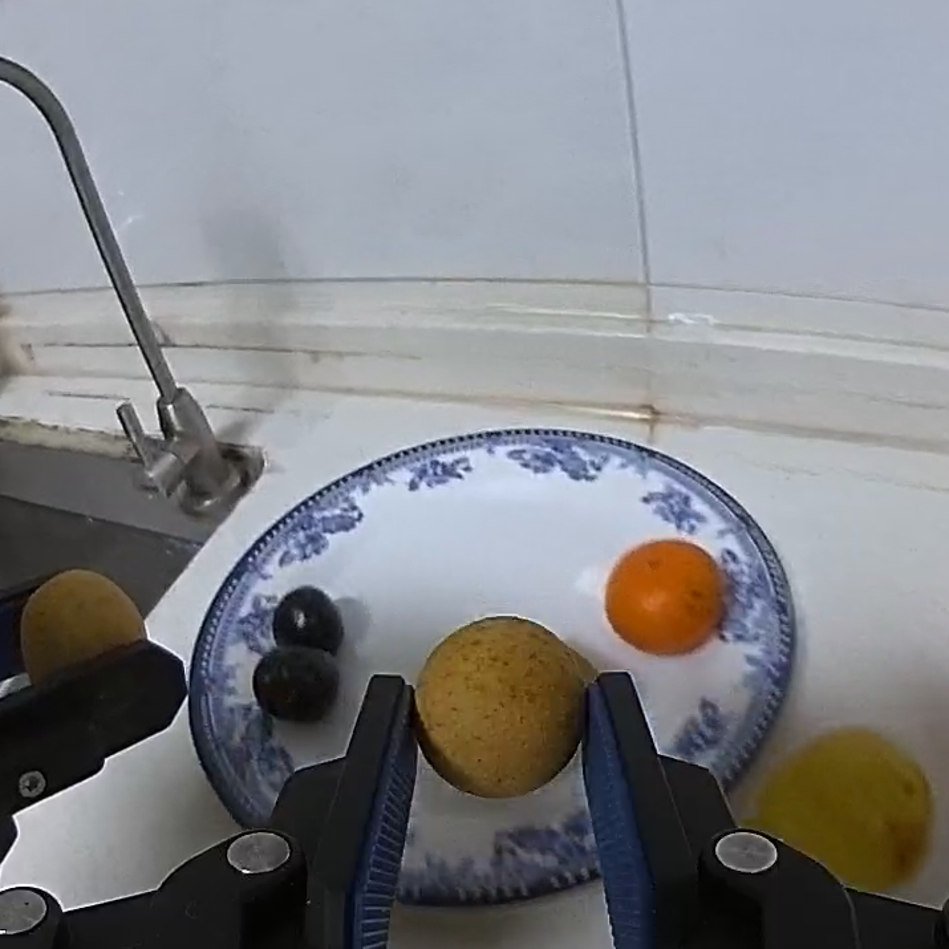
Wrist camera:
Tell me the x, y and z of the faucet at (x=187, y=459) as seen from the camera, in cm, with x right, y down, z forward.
(-15.5, -0.9, 39.2)
